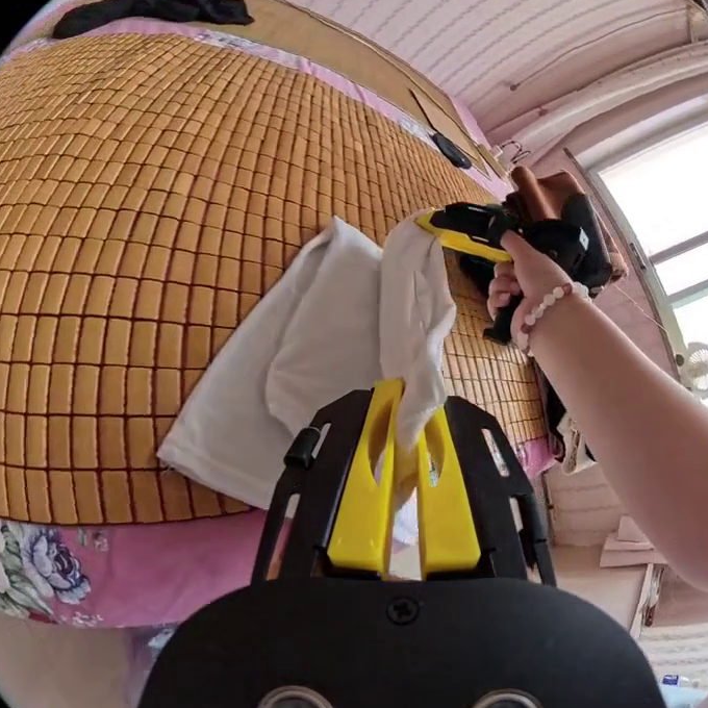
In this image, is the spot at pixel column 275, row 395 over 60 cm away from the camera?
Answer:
No.
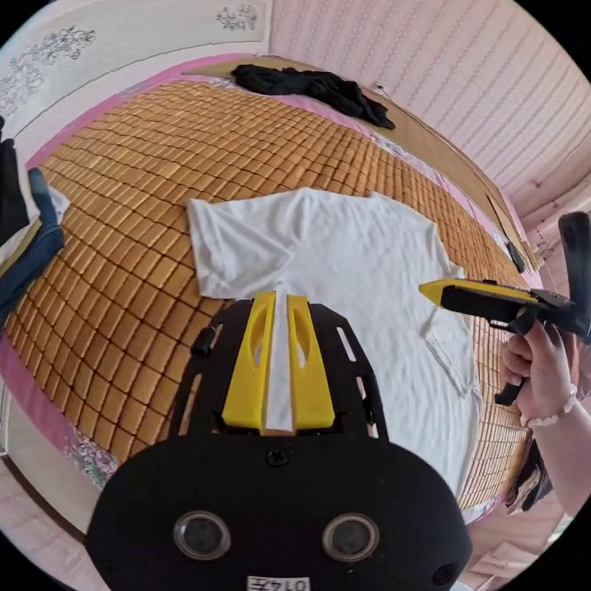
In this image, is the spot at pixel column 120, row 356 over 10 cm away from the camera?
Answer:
Yes.
